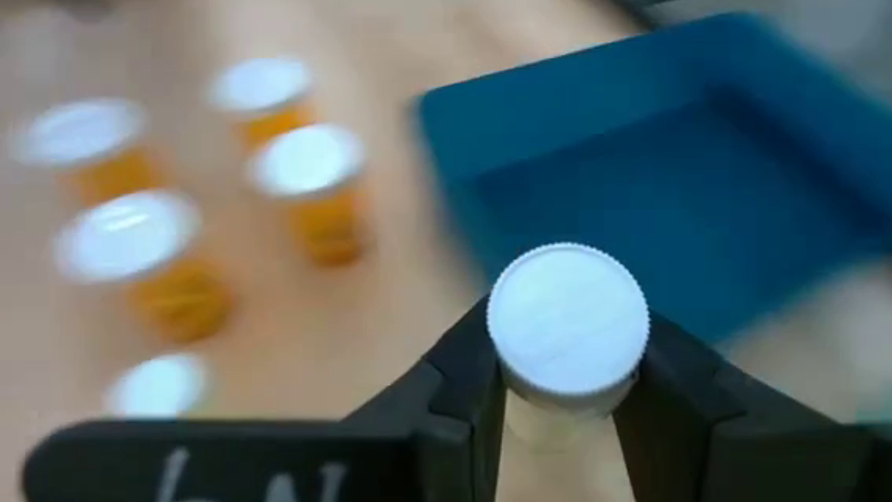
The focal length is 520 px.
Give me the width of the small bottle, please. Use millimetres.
Approximately 24 millimeters.
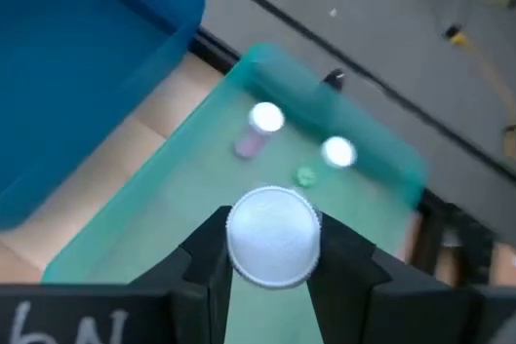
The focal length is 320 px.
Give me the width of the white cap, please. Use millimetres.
Approximately 25 millimeters.
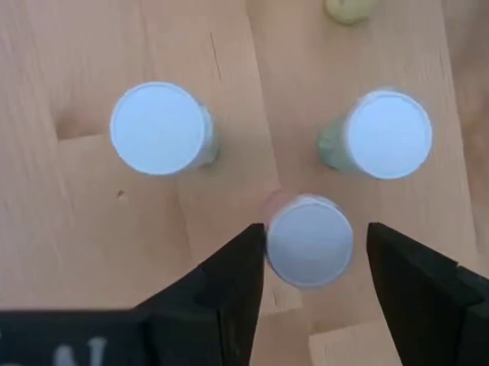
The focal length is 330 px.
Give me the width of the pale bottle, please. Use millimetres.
Approximately 24 millimeters.
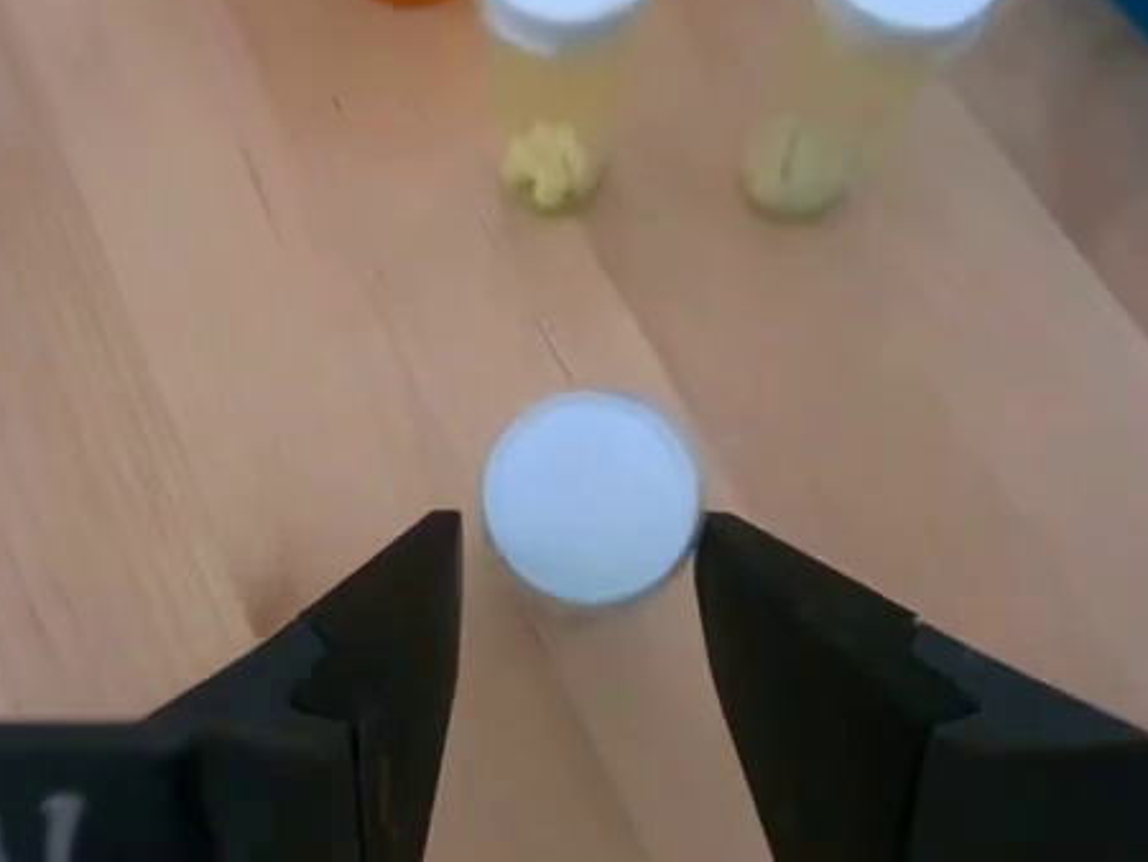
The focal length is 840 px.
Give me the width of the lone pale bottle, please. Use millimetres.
Approximately 27 millimeters.
